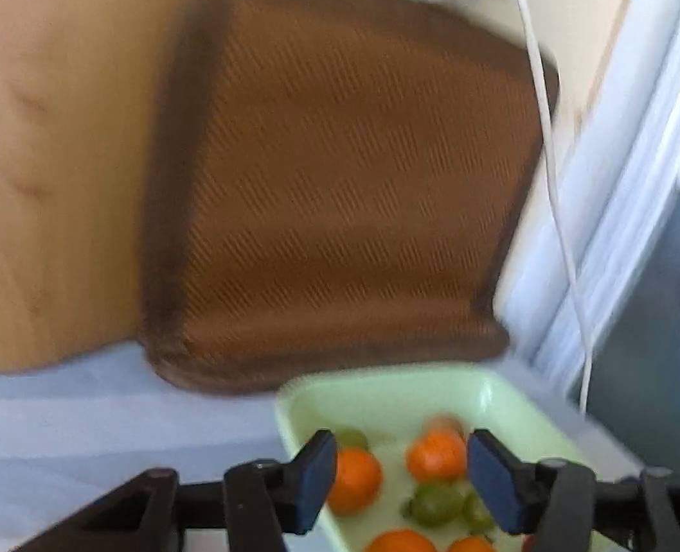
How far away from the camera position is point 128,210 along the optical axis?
32.6 centimetres

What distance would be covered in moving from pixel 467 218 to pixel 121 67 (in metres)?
0.347

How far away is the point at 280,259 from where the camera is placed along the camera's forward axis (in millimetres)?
401

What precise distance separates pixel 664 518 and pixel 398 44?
350 millimetres

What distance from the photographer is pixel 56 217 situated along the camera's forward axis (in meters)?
0.290

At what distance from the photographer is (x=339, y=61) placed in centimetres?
32.4

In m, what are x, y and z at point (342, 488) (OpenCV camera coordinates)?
(-0.001, 0.113, 0.239)

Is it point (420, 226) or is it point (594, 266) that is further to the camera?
point (594, 266)

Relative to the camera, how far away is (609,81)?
1.492 ft

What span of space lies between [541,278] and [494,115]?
23.4 cm

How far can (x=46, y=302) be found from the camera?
12.11 inches

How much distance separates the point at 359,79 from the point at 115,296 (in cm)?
24.9

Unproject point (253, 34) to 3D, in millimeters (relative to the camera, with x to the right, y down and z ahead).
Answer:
(-62, -162, 289)

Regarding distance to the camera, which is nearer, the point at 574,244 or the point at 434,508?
the point at 434,508

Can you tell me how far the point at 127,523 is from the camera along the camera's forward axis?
8.1 cm

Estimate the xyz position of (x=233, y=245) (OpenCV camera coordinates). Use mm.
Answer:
(-85, -25, 374)

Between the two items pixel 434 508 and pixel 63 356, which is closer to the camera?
pixel 434 508

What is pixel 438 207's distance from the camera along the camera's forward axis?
44.6cm

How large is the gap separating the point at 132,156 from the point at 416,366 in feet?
0.976

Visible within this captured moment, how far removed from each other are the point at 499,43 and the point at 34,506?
0.484m

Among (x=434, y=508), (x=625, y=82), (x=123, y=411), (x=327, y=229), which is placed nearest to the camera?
(x=434, y=508)

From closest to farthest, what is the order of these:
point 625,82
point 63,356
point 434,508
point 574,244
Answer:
point 434,508 < point 63,356 < point 625,82 < point 574,244

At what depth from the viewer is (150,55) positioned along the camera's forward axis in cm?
27.7
